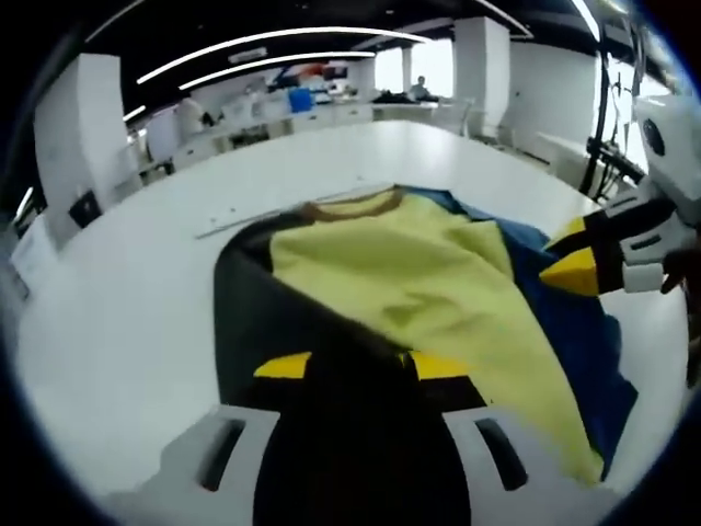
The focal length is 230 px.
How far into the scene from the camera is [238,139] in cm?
331.4

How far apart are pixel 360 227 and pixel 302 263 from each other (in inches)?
2.15

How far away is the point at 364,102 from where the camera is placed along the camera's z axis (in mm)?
2054

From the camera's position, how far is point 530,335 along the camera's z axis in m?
0.097

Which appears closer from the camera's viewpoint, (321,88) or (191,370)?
(191,370)

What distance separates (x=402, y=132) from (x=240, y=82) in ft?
19.402

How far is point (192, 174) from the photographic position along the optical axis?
52.0cm

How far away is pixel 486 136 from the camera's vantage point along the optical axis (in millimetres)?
2522

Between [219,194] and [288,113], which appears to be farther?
[288,113]

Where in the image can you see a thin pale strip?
(254,217)

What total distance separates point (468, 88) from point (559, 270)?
4.593m

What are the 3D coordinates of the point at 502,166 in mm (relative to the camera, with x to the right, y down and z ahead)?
(314, -205, 412)

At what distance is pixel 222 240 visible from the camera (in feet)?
0.791

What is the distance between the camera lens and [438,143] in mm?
540

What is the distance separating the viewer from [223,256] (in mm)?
192

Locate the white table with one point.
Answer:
(131, 329)

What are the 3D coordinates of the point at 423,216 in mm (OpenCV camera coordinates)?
(67, -45, 233)

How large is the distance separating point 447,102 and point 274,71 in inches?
184.09

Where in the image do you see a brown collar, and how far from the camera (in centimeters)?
(355, 207), 26.6 centimeters

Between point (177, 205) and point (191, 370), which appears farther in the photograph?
point (177, 205)
